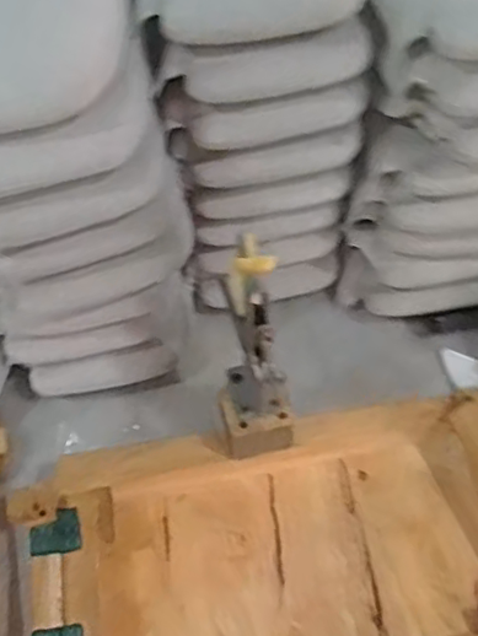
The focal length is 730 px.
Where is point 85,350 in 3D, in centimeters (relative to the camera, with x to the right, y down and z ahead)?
(-17.7, 3.8, 84.3)

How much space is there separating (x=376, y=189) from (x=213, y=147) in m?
0.193

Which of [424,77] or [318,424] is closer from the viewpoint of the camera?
[424,77]

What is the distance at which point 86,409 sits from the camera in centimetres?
88.9

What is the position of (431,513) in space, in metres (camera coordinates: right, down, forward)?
(0.213, 0.217, 0.794)

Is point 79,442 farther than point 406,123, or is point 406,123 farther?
point 79,442

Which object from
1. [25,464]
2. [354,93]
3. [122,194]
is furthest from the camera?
[25,464]

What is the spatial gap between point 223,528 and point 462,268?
0.425 m

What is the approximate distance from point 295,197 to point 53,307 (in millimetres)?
296

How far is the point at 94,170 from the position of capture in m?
0.649

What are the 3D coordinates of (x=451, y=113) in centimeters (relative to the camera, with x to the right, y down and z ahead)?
(20.7, -19.8, 71.1)

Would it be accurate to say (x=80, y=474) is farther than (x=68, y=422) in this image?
No

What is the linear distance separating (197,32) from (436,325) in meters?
0.492

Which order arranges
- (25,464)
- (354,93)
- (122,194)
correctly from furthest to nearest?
(25,464) → (354,93) → (122,194)

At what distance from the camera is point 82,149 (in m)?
0.634

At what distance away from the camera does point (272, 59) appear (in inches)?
27.72

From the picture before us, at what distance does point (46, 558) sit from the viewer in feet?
2.338

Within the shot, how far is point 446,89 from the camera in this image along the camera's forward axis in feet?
2.281

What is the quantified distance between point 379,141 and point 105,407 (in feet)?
1.472

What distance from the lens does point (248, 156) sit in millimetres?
774

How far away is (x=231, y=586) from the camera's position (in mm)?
748

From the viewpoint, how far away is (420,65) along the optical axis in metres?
0.688

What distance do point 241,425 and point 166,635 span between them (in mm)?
221
